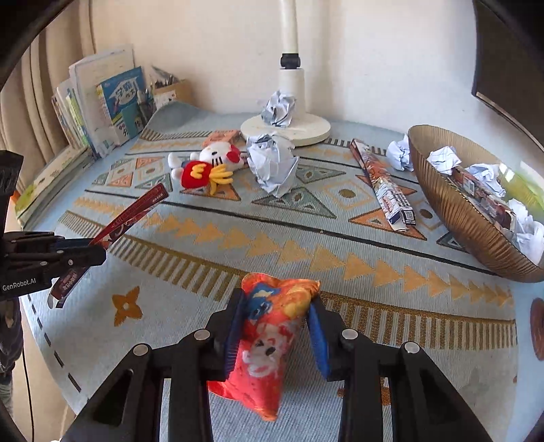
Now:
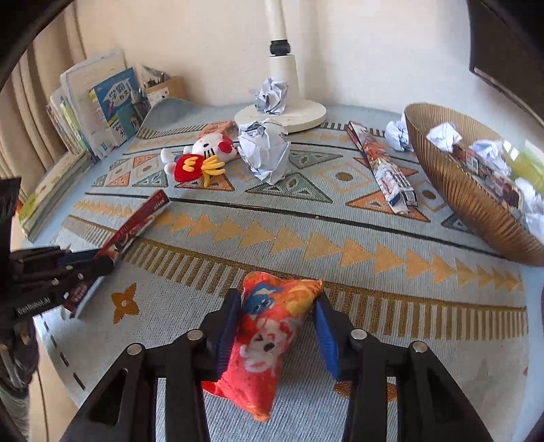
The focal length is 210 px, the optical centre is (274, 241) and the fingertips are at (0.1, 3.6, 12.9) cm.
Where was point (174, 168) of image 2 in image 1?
[181, 173]
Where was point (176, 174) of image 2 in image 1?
[183, 179]
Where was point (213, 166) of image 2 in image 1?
[220, 175]
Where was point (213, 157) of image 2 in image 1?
[221, 165]
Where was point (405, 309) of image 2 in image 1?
[402, 321]
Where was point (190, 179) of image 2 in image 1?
[197, 186]
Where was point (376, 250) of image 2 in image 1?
[376, 265]
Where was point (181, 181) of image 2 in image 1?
[187, 187]
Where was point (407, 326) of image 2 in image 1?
[404, 336]
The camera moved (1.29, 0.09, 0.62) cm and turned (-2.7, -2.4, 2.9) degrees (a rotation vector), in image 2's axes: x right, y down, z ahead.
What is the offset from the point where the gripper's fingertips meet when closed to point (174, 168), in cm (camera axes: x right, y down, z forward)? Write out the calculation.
Same point in image 1: (181, 173)
Lens distortion: too large to triangulate
Depth ≈ 21.0 cm
Right of the camera ≈ -11.4 cm
Down from the camera ≈ -8.4 cm
Offset = (right, down, depth) − fingertips = (-11.4, -8.4, 21.0) − (0.1, 3.6, 12.9) = (-11.5, -12.0, 8.1) cm
Between the fingers? no
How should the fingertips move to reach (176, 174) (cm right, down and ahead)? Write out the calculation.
Same point in image 1: (183, 179)
Lens distortion: too large to triangulate
Depth ≈ 20.5 cm
Right of the camera ≈ -10.8 cm
Down from the camera ≈ -7.4 cm
Offset = (right, down, depth) − fingertips = (-10.8, -7.4, 20.5) − (0.1, 3.6, 12.9) = (-10.9, -11.0, 7.6) cm
Between the fingers? no
